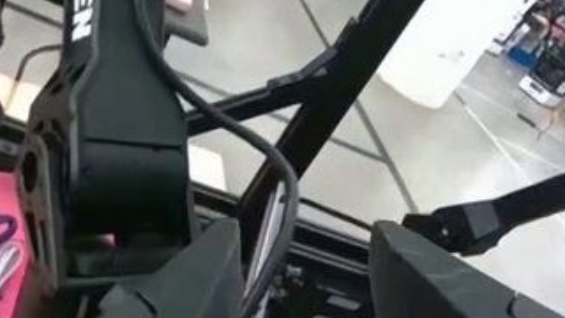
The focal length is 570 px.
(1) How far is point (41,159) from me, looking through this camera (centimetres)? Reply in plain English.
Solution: I'd say 24.1 centimeters.
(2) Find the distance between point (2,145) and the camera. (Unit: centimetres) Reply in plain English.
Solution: The camera is 55.6 centimeters from point (2,145).
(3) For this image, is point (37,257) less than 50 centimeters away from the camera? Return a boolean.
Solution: true
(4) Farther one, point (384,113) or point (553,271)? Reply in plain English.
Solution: Farther: point (384,113)
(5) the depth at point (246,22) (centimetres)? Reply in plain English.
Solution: 378.4 centimeters from the camera.
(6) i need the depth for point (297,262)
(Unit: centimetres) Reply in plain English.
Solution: Its depth is about 68.5 centimeters.
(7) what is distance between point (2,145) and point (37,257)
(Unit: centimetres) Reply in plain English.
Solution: Estimated: 36.4 centimeters.
